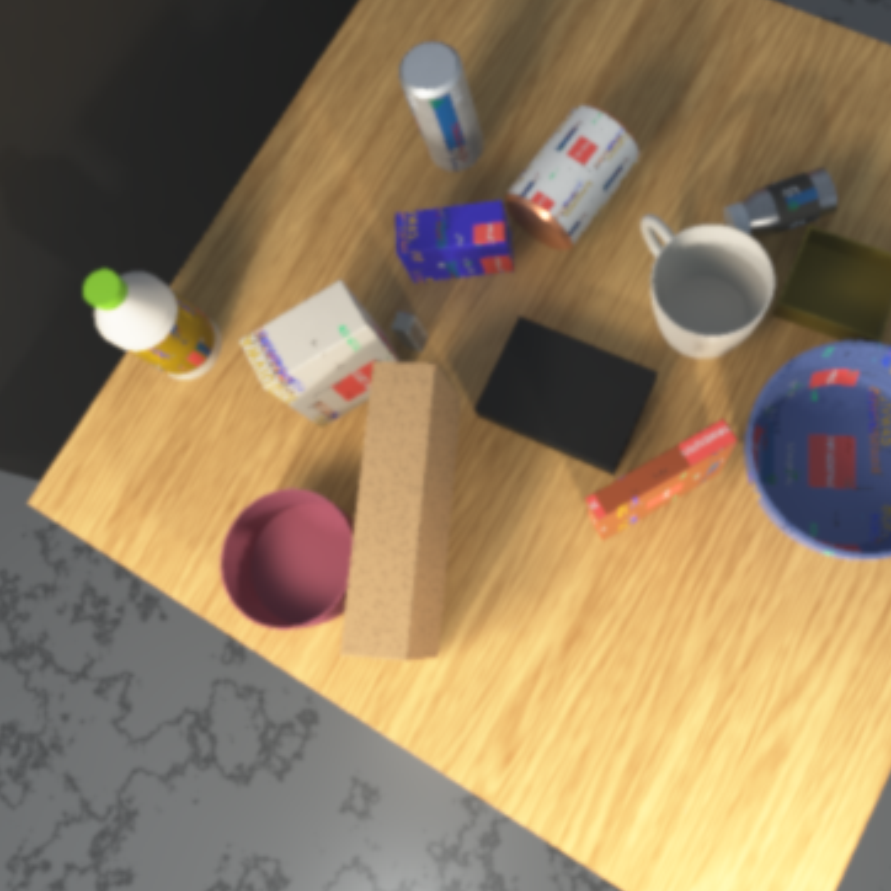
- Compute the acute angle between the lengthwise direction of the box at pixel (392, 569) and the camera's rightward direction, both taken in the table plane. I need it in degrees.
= 85
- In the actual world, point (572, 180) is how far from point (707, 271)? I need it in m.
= 0.144
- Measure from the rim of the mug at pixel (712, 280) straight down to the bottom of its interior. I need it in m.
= 0.085
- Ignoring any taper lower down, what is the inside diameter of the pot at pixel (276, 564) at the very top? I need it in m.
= 0.109
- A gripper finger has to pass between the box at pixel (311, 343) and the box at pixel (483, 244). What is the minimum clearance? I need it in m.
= 0.056
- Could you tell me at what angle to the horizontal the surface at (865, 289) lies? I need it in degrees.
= 0
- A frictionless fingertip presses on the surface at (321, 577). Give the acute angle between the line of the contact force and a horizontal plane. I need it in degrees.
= 90
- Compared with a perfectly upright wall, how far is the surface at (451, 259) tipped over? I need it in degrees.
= 1
